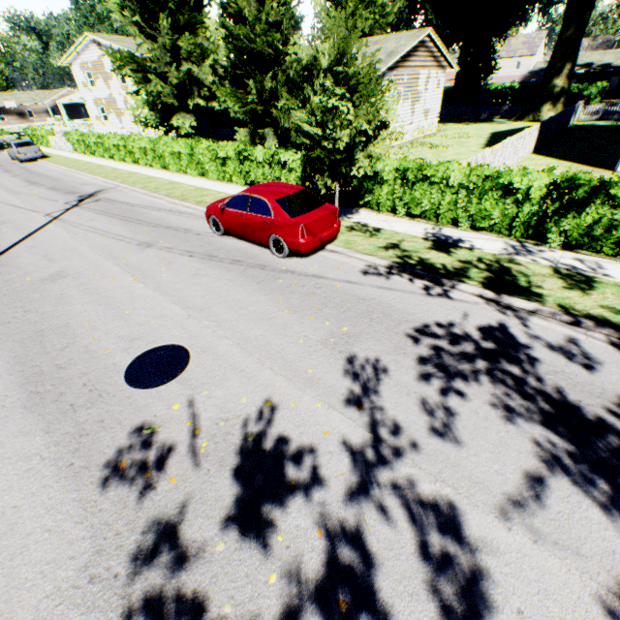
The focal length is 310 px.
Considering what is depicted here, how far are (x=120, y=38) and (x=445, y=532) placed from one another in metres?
53.3

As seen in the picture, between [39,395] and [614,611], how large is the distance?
7.80m

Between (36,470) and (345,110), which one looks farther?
(345,110)

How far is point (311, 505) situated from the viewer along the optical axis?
3604 mm

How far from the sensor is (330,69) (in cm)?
752

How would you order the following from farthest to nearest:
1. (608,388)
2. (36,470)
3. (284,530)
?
(608,388) > (36,470) > (284,530)

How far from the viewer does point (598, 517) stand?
334 centimetres

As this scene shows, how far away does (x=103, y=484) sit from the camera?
396 centimetres

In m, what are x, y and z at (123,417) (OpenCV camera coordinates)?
(-2.88, 1.65, 4.78)

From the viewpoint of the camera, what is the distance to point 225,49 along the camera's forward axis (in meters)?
20.6

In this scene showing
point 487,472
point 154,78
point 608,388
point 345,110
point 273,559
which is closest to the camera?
point 273,559

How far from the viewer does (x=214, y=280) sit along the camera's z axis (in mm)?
8117

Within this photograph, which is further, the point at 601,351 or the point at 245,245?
the point at 245,245

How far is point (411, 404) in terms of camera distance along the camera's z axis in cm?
466

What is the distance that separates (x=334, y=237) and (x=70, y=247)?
903 centimetres

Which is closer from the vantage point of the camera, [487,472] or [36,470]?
[487,472]

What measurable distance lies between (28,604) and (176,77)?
1232 inches

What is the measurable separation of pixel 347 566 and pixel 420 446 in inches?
65.6

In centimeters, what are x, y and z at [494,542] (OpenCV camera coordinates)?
(192, 241, 322)

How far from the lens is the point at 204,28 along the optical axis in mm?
24125

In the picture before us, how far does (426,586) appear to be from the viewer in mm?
2967

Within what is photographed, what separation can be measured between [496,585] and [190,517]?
322 cm

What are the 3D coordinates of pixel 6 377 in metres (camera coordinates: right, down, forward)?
(-5.53, 1.23, 5.65)
